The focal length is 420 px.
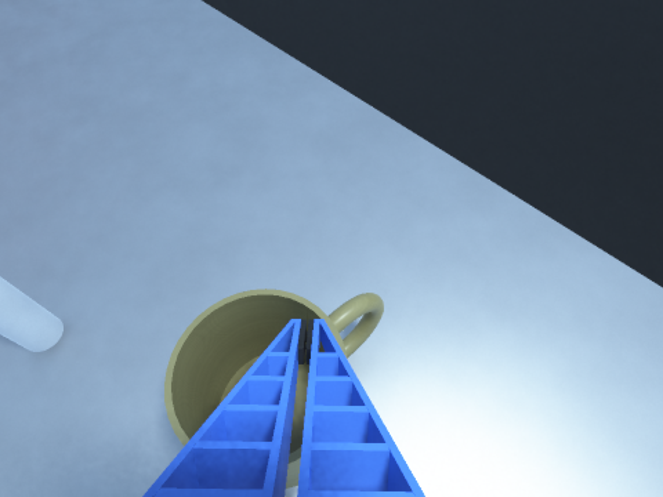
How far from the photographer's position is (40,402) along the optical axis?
0.249 metres

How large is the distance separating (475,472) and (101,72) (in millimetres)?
495

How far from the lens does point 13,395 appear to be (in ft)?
0.825

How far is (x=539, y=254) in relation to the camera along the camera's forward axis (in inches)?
11.69

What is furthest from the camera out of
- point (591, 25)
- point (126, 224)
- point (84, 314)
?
point (591, 25)

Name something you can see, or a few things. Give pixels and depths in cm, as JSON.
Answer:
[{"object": "mug", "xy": [239, 344], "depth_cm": 23.2}, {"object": "cylinder", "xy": [6, 311], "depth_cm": 22.9}]

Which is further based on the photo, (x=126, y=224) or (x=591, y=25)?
(x=591, y=25)

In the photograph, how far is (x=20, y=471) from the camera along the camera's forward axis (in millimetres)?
228

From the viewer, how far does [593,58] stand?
1451 millimetres

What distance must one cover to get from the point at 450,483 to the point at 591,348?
0.122m

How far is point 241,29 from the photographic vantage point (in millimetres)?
476

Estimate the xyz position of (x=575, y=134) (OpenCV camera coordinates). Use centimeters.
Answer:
(72.2, -33.8, 124.7)

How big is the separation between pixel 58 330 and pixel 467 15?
1.814 m

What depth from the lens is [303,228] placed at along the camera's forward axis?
31.6 centimetres

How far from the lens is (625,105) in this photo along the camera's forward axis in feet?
4.301

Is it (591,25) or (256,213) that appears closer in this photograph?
(256,213)

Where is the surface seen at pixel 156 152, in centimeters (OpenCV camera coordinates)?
(-15.6, -8.6, 36.7)

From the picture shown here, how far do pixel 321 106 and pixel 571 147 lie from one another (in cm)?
109.5
